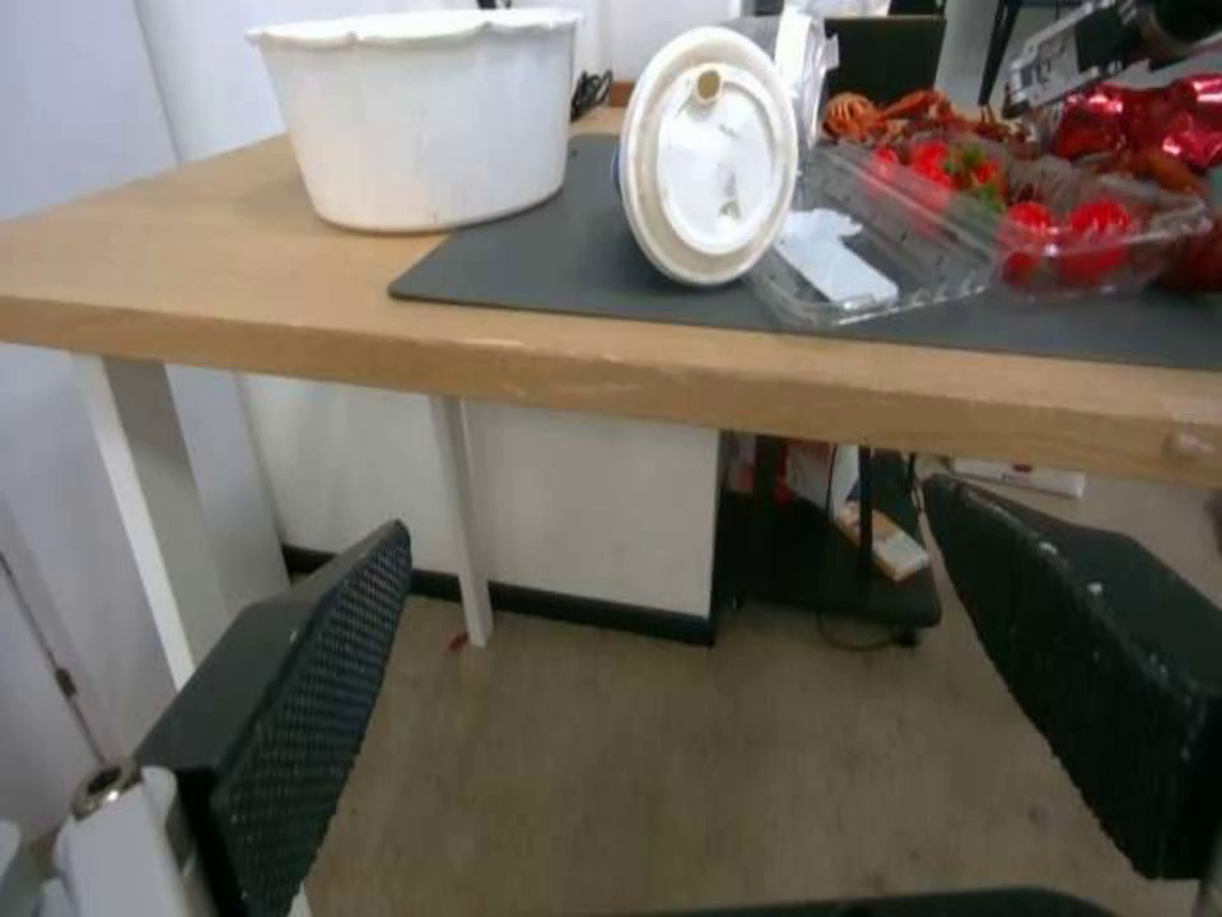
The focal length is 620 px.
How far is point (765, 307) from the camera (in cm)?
30.1
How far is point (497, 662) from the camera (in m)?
1.137
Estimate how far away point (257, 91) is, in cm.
96.2
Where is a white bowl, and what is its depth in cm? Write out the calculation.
Location: (427, 119)
Edges: (289, 131), (568, 110)
Span in the image = sqrt((568 - 289)**2 + (131 - 110)**2) = 280 px
Actual span ~ 18.3 cm
Distance from the camera = focal length * actual span / span in the image = 620 * 18.3 / 280 = 40.5 cm
